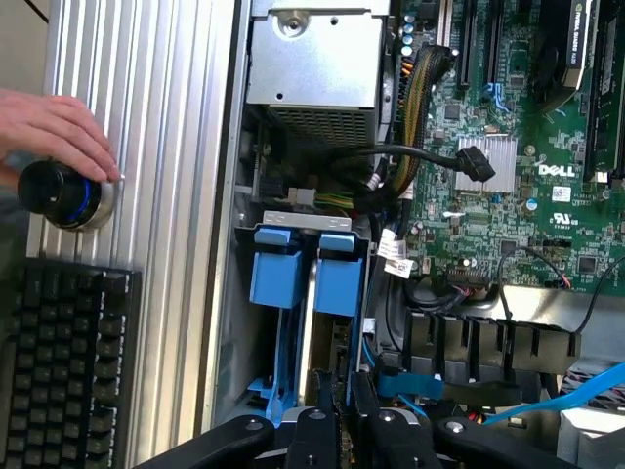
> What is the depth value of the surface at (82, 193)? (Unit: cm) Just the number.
35.1
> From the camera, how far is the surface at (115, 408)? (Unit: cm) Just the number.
35.3
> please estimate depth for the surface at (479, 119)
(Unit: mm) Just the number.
311
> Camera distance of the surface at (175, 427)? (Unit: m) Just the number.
0.371
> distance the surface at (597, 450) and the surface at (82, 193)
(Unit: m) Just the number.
0.423
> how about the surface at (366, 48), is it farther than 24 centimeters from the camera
no
